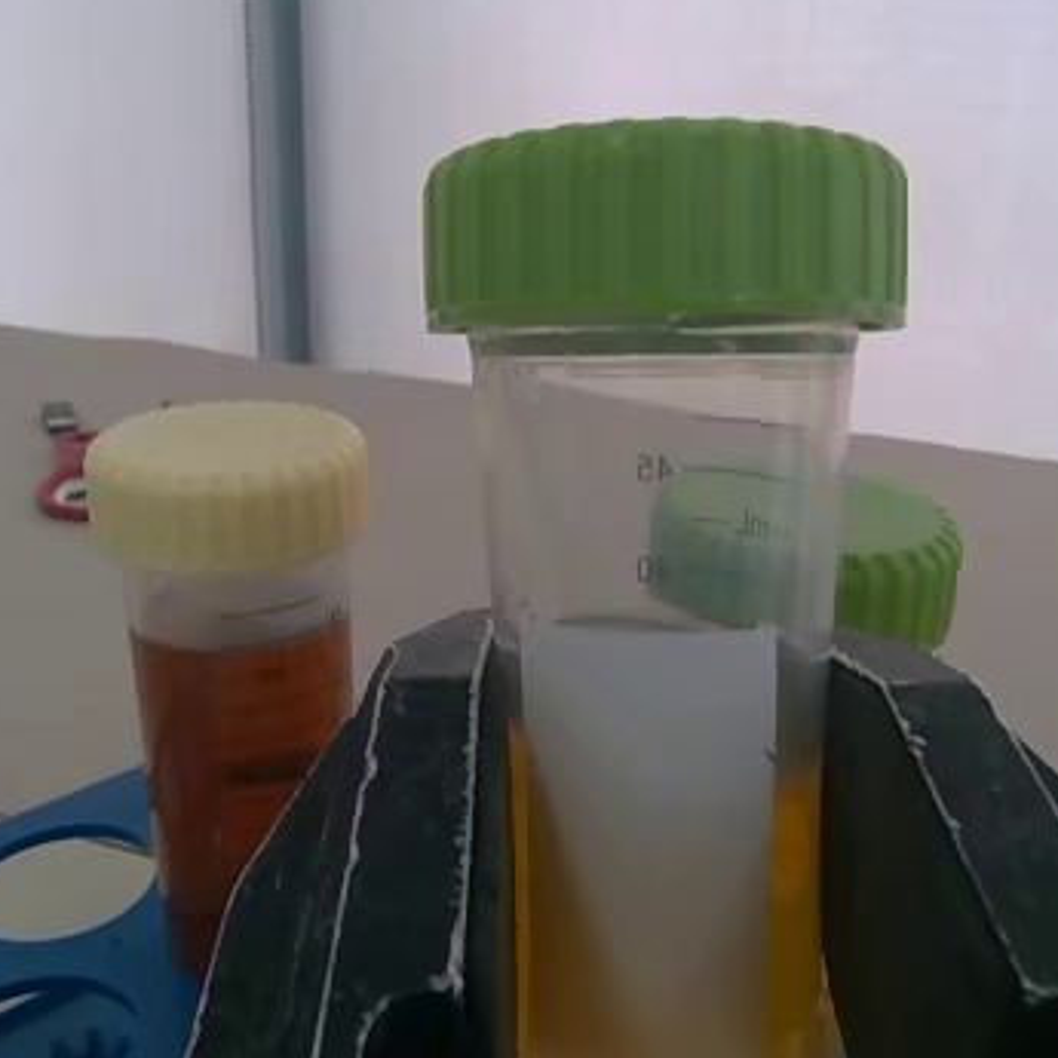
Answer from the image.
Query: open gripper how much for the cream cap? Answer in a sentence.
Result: That'd be about 3.2 centimeters.
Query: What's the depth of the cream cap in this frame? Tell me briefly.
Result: Roughly 13.9 centimeters.
